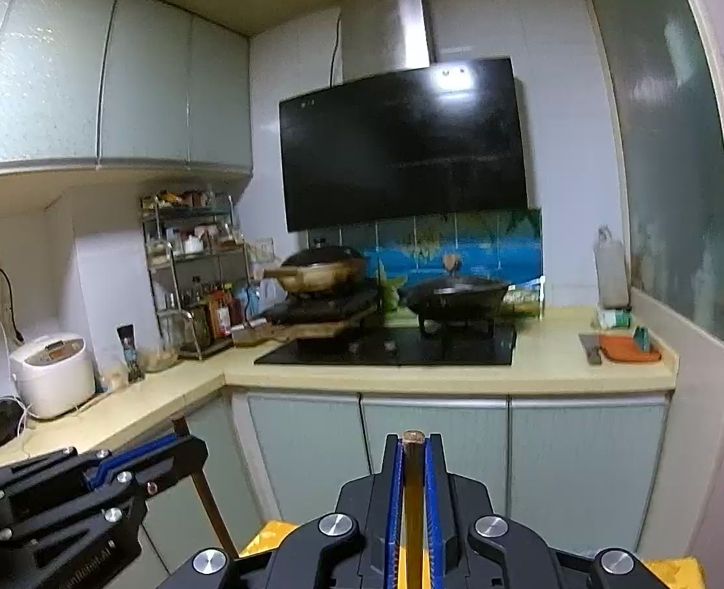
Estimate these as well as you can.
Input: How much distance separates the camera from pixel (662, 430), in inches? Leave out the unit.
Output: 27.3
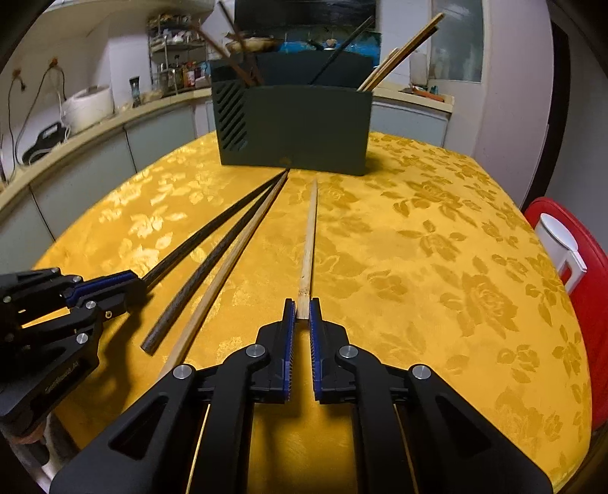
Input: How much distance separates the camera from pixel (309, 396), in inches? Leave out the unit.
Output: 4.0
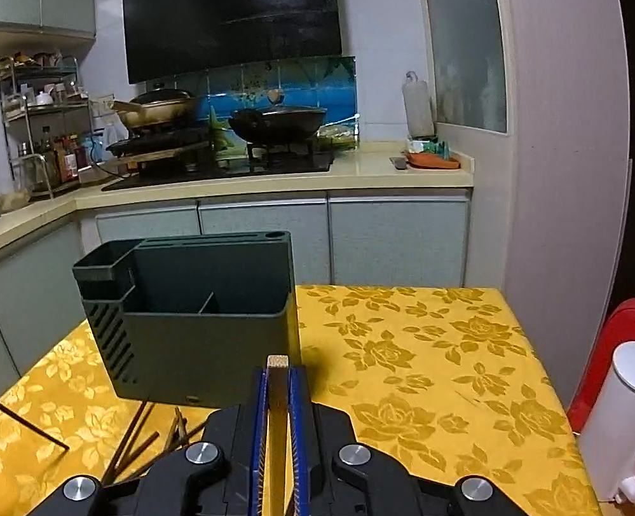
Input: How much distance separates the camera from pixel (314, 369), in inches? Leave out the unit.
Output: 17.1
